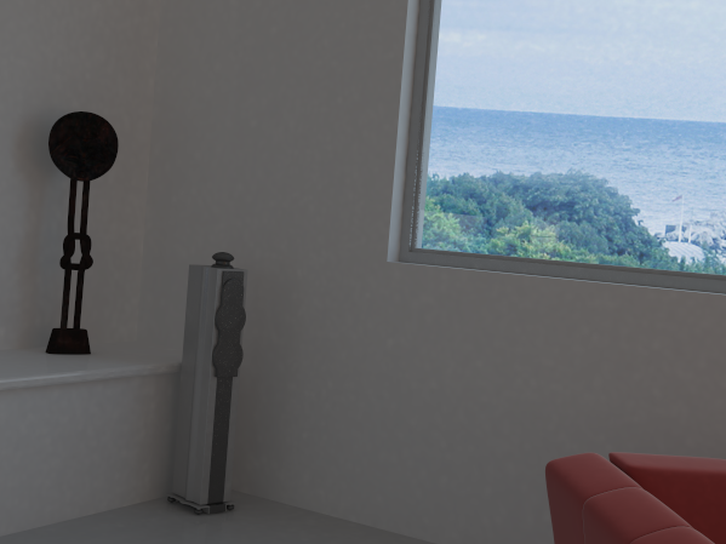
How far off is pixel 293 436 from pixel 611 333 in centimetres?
163

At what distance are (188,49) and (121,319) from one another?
4.72ft

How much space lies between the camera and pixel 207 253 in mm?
5396

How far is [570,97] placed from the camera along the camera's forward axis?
4.53m

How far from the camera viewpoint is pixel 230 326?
481 cm

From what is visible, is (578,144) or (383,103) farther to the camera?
(383,103)

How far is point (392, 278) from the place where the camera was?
4826mm

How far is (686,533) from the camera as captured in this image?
256 cm

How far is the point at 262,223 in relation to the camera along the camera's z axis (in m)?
5.21

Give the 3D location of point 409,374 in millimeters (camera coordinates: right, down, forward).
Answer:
(202, 456, 4779)

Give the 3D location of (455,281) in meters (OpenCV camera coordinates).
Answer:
(0.40, 0.04, 4.66)

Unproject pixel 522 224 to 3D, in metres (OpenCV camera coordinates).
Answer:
(0.68, -0.20, 4.64)

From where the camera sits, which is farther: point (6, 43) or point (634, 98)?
point (6, 43)

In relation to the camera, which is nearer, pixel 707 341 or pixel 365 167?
pixel 707 341

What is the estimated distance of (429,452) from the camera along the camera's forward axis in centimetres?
472

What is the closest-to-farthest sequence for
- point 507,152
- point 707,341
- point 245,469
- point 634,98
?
point 707,341
point 634,98
point 507,152
point 245,469

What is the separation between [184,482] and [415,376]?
3.84 ft

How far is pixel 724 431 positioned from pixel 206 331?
7.20 ft

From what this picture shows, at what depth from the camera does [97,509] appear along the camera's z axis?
15.4 ft

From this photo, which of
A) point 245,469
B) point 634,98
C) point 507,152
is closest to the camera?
point 634,98

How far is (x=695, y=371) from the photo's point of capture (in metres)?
4.13

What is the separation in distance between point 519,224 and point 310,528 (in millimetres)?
1616

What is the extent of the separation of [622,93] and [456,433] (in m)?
1.58
